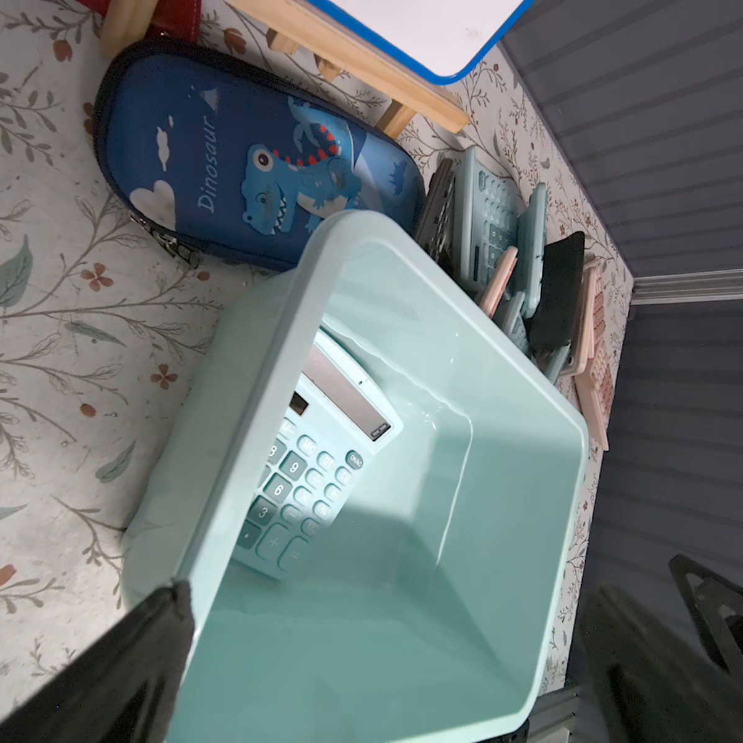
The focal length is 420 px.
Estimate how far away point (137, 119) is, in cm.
21.1
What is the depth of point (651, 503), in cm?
75.6
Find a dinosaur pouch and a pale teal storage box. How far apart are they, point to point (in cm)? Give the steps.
Dinosaur pouch: at (231, 158), depth ≈ 24.1 cm
Pale teal storage box: at (396, 646), depth ≈ 31.8 cm
Gap in the image plane ≈ 32.6 cm
Depth gap = 31.8 - 24.1 = 7.7 cm
Distance = √(gap in the image plane² + depth gap²) = √(32.6² + 7.7²) = 33.5 cm
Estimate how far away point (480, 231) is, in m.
0.425
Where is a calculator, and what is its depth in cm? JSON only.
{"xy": [338, 424], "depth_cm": 30.5}
